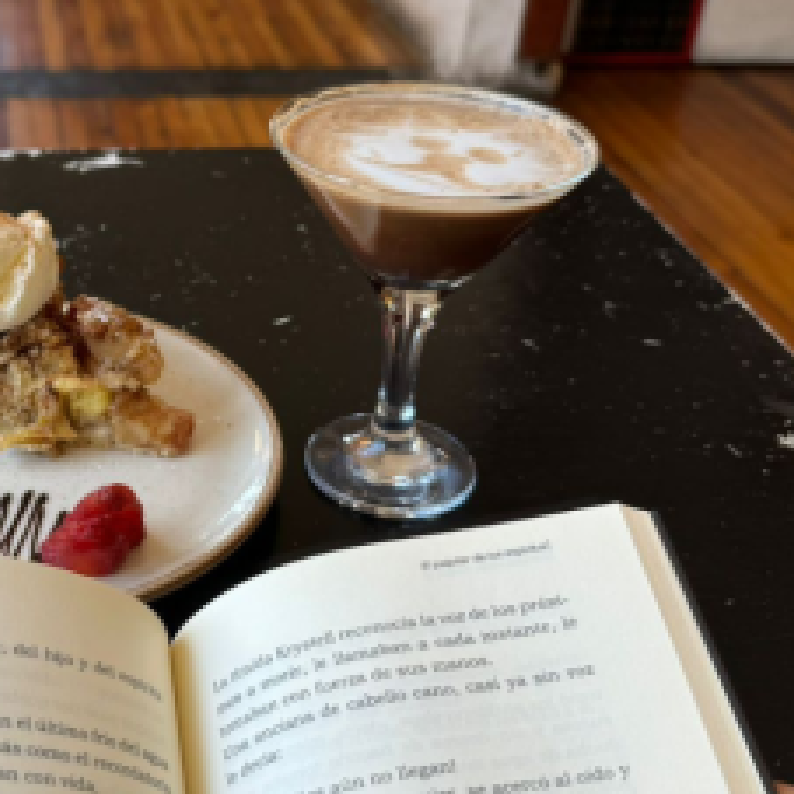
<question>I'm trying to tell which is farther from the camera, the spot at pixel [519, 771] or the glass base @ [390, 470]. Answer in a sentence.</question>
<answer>Between the spot at pixel [519, 771] and the glass base @ [390, 470], the object deeper in the scene is the glass base @ [390, 470].</answer>
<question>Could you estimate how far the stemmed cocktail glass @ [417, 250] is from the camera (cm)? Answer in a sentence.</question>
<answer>By my estimate, the stemmed cocktail glass @ [417, 250] is 53.4cm from the camera.</answer>
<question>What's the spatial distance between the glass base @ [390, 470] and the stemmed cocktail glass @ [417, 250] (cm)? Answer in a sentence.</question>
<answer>As the crow flies, the glass base @ [390, 470] to the stemmed cocktail glass @ [417, 250] is 8.6cm.</answer>
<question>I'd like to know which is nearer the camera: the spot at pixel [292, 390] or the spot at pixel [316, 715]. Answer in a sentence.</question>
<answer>Of the spot at pixel [292, 390] and the spot at pixel [316, 715], nearest the camera position is the spot at pixel [316, 715].</answer>
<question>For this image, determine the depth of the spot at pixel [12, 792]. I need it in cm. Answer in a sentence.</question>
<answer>From the viewpoint of this photo, the spot at pixel [12, 792] is 39.6cm away.</answer>
